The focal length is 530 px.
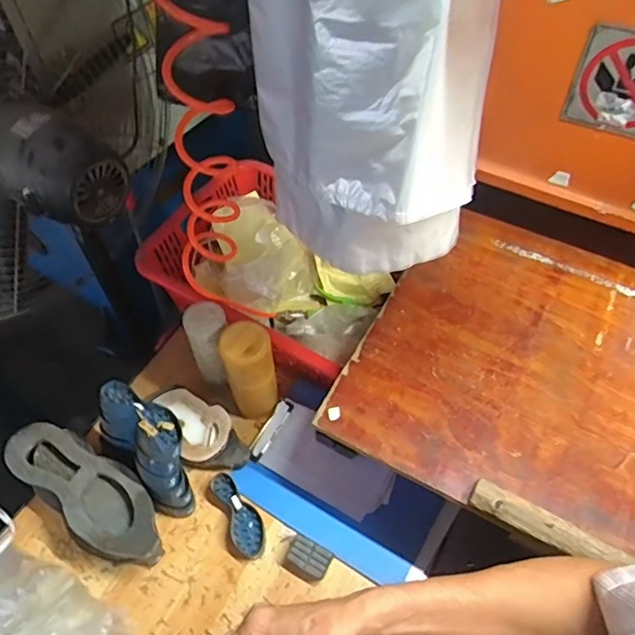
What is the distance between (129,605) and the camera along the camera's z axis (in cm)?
76.4

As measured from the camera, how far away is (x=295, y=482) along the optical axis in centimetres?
85.3

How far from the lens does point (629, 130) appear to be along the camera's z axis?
686 millimetres

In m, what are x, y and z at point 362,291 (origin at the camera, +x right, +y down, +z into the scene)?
(0.089, -0.051, 1.046)

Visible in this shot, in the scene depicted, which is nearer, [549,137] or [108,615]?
[108,615]

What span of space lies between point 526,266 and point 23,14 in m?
0.889

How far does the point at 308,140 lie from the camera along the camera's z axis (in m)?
0.457

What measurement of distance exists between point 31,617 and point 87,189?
565mm

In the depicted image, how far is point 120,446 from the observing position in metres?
0.819

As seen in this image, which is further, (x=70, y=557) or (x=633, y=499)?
(x=70, y=557)

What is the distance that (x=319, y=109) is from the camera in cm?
42.7

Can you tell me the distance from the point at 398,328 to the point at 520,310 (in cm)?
19.0

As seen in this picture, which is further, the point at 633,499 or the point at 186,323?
the point at 186,323

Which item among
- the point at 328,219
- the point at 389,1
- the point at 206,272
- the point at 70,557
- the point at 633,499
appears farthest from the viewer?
the point at 206,272

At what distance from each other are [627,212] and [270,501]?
701 mm

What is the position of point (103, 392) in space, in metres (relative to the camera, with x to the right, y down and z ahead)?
(-0.304, 0.107, 0.748)

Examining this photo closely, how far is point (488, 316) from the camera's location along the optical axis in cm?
79.5

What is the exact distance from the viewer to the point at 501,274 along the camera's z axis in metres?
0.838

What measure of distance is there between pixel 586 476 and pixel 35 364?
179.3 cm

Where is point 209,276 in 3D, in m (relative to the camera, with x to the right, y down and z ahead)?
(-0.213, -0.080, 1.036)

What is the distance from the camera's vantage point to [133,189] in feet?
4.272

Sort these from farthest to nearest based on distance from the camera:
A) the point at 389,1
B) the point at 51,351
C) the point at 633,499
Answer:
the point at 51,351 → the point at 633,499 → the point at 389,1

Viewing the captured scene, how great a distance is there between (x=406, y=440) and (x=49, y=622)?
1.669 ft
